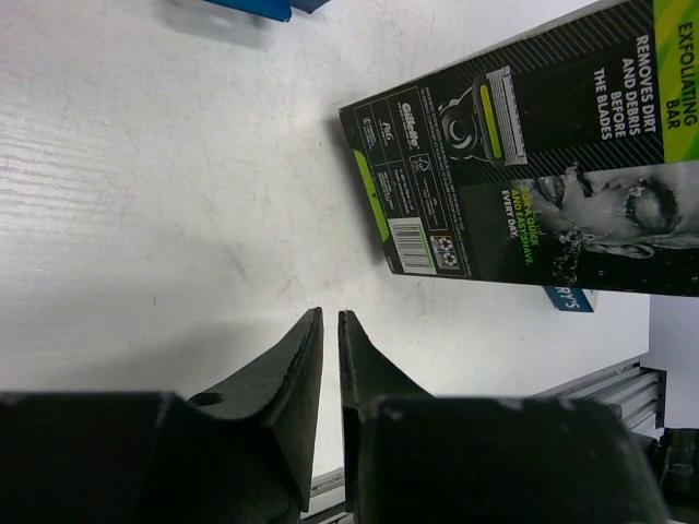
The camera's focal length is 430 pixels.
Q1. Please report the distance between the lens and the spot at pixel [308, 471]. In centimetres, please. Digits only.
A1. 11.0

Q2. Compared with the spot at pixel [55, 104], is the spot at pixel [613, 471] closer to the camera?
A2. Yep.

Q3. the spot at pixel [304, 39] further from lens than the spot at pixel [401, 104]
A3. Yep.

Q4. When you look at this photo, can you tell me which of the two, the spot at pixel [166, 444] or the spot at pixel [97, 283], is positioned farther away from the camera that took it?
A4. spot at pixel [97, 283]

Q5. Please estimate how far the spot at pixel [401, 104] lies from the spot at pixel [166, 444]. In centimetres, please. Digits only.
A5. 18.3

